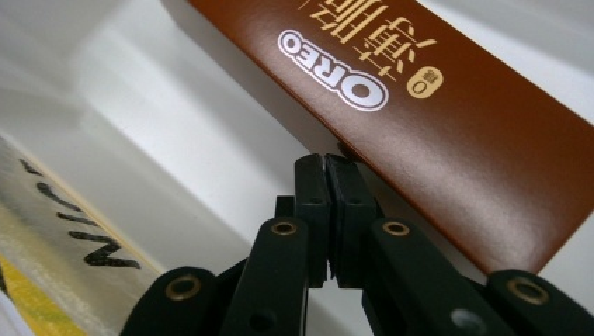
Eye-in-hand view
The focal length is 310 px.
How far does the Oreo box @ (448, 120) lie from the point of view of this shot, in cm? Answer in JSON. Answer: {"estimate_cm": 9.2}
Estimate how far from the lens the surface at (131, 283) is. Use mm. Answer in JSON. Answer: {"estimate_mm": 78}
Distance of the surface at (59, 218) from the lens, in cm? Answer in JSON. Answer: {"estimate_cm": 8.3}
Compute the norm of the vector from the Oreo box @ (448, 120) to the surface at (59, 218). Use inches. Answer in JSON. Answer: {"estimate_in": 4.5}
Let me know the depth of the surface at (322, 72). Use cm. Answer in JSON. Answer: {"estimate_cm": 10.1}
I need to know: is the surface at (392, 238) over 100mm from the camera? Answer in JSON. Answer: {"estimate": false}
